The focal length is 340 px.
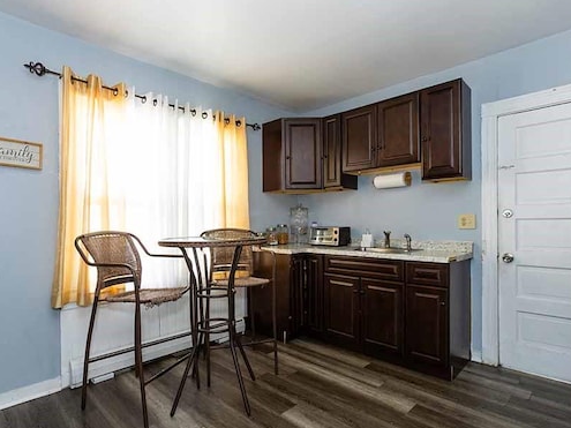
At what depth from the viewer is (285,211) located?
415 centimetres

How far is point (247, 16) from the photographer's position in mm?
2264

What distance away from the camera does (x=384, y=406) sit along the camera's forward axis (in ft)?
7.00

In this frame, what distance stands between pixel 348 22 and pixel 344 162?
137cm

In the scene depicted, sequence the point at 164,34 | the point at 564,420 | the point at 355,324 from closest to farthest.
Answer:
the point at 564,420
the point at 164,34
the point at 355,324

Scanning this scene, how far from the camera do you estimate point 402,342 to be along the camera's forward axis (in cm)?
272

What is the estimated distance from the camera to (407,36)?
2.57m

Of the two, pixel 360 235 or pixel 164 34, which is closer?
pixel 164 34

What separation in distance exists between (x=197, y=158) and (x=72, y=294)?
152 centimetres

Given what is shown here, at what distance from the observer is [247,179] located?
355 cm

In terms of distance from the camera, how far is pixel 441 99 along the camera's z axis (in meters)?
2.82

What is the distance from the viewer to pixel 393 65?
9.95 ft

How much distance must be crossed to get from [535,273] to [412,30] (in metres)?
2.02

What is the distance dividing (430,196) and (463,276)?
782 millimetres

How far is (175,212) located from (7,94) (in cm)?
138

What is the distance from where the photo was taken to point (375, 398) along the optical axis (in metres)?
2.23

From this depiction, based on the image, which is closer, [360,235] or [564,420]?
[564,420]

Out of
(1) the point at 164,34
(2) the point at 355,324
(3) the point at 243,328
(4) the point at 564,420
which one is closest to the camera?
(4) the point at 564,420

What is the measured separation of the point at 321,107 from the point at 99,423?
3.70 meters

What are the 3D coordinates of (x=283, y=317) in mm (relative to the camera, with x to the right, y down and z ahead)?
(-30, 1007, 3292)

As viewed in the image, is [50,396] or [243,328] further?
[243,328]

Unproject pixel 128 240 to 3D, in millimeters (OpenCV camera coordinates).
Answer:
(-1092, 185, 2318)

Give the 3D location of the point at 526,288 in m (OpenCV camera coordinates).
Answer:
(1.84, 0.58, 2.71)
